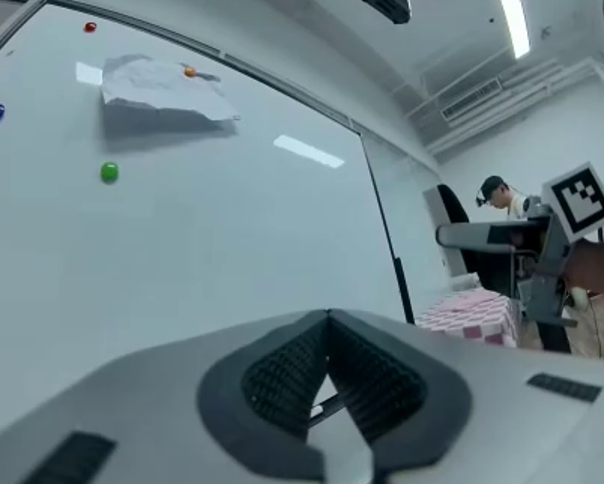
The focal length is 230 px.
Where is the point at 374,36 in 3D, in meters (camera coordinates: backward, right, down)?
(-1.907, 0.812, -2.389)

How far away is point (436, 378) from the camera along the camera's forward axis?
5.8 cm

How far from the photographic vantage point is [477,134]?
269.5cm

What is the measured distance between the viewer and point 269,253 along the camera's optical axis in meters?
0.454

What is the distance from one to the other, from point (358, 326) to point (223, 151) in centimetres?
45.2

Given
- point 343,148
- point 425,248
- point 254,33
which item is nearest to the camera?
point 343,148

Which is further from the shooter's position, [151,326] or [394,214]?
[394,214]

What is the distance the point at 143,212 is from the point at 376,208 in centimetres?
69.8

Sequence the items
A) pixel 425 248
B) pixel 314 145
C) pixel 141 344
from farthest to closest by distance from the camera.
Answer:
pixel 425 248 > pixel 314 145 > pixel 141 344

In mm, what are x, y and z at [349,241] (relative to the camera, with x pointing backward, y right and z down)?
(-628, 132, 0)

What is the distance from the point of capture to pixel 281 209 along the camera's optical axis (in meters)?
0.503

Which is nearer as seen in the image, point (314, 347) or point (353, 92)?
point (314, 347)

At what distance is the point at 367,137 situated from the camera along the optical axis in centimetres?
193.3

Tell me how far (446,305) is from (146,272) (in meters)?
1.640

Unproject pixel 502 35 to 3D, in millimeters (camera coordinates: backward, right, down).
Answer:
(-1515, 2614, -2634)

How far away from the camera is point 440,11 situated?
1.462m

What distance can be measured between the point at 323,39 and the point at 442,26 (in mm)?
1501

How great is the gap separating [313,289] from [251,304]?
148 millimetres

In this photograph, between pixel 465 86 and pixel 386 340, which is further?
pixel 465 86

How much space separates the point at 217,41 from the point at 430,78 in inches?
117.66

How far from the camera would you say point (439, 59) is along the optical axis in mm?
2096

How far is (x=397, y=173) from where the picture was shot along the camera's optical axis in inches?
84.21

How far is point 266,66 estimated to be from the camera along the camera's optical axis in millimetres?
1272
